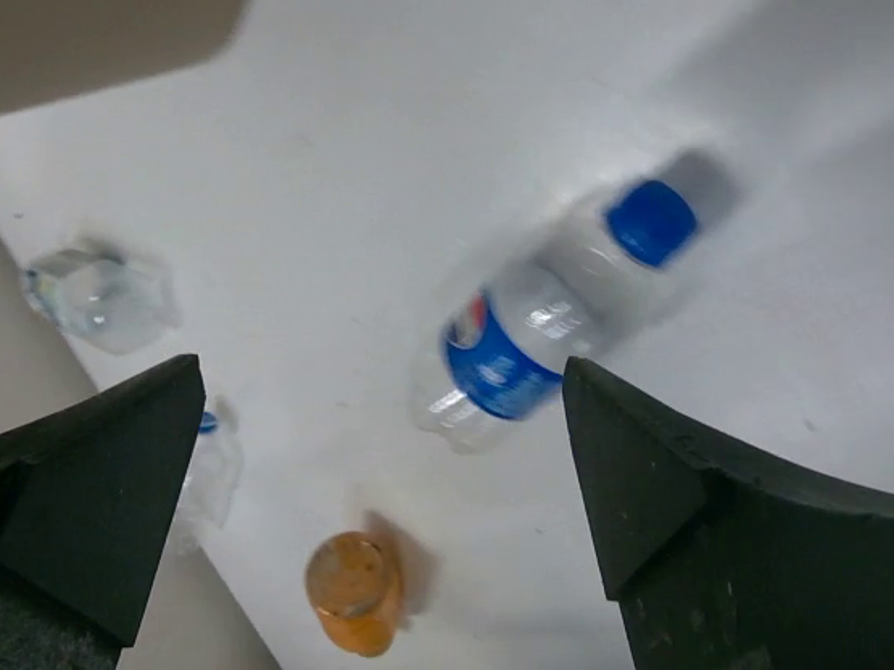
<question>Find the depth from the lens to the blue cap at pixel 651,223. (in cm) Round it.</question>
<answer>22 cm</answer>
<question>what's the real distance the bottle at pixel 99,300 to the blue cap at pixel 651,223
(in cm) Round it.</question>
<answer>48 cm</answer>
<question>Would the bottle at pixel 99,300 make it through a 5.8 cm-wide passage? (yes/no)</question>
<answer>no</answer>
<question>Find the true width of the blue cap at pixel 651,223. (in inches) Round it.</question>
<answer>1 in</answer>
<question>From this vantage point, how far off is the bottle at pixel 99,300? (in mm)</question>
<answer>547 mm</answer>
